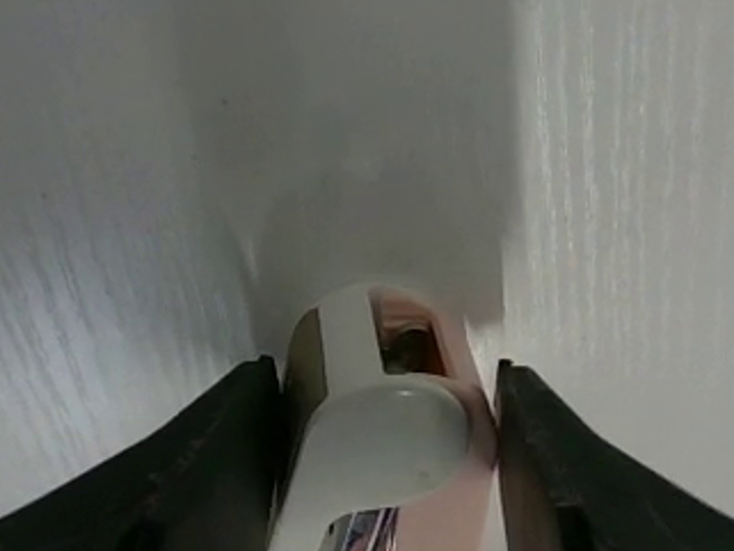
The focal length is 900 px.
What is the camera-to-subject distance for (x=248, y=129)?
0.442 ft

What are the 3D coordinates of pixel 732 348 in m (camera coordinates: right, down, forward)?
(0.070, 0.014, 0.167)

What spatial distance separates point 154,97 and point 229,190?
1.8 cm

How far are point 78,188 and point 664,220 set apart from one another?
3.74 inches

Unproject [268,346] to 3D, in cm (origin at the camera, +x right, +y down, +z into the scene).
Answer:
(-1.7, 1.2, 15.6)

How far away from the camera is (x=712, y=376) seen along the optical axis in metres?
0.170

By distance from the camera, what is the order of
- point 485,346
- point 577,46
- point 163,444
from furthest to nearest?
point 485,346 > point 577,46 > point 163,444

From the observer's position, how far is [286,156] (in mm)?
137

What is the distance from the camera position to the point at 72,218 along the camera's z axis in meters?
0.140

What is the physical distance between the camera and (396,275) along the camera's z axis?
0.494 feet

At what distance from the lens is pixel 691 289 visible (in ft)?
0.519

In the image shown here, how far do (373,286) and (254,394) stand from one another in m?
0.029

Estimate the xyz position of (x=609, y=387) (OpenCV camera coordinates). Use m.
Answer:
(0.046, 0.021, 0.168)

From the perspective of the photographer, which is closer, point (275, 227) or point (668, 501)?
point (668, 501)

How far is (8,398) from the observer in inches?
6.14

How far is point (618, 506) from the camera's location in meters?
0.084

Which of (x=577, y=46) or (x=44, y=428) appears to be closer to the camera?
(x=577, y=46)

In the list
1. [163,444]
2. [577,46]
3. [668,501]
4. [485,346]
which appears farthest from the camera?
[485,346]

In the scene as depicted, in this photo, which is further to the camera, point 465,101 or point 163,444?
point 465,101

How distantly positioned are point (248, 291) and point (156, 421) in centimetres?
3.2

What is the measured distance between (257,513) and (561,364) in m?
0.067

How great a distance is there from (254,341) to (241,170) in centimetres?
3.2

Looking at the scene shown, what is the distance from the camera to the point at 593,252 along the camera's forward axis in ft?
0.499
